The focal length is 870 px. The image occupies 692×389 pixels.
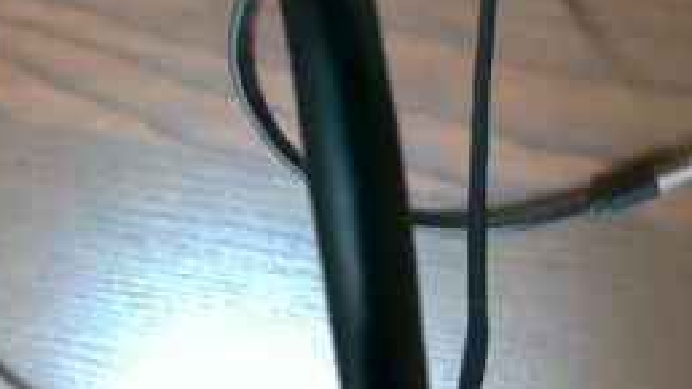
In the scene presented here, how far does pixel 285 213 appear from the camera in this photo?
31.6cm

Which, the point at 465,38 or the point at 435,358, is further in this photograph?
the point at 435,358

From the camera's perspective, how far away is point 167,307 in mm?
330

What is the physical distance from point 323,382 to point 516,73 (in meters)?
0.13

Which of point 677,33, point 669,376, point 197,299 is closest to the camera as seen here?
point 677,33

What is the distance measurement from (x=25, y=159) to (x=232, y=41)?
91mm

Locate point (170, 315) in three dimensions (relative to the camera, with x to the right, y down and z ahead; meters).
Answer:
(-0.065, 0.045, 0.331)

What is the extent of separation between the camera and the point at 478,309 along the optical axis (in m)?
0.31

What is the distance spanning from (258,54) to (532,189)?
106mm

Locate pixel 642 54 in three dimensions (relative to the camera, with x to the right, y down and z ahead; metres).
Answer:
(0.099, -0.047, 0.287)

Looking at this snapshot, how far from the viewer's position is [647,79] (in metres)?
0.29

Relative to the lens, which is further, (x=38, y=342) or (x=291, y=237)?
(x=38, y=342)

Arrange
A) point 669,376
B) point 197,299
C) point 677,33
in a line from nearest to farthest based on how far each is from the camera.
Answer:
point 677,33, point 669,376, point 197,299

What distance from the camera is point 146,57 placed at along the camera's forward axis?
0.31 meters

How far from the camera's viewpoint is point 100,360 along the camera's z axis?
339mm

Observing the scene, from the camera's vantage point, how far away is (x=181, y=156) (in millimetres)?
318

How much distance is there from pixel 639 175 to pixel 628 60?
4.0cm

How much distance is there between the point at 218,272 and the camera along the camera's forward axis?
324 millimetres

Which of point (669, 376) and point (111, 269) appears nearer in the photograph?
point (669, 376)

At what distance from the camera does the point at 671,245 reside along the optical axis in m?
0.30

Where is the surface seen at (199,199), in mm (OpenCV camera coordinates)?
(-53, 2, 320)

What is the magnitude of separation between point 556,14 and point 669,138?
57 mm

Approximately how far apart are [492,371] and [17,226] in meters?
0.18
